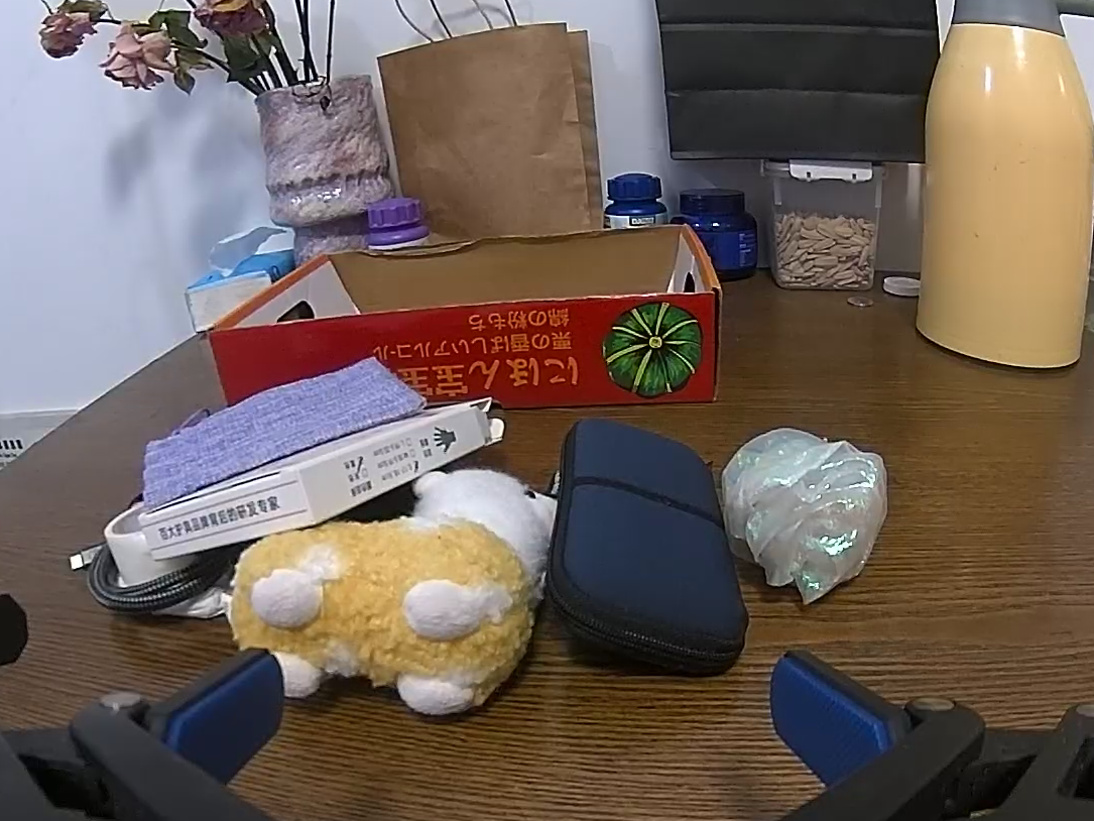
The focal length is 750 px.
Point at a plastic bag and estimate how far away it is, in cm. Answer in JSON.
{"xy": [805, 499], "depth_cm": 25.1}
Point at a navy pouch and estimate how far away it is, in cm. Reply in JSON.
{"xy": [641, 581], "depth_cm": 24.4}
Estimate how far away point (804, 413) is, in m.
0.425
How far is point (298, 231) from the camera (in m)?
0.726
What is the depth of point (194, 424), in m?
0.393
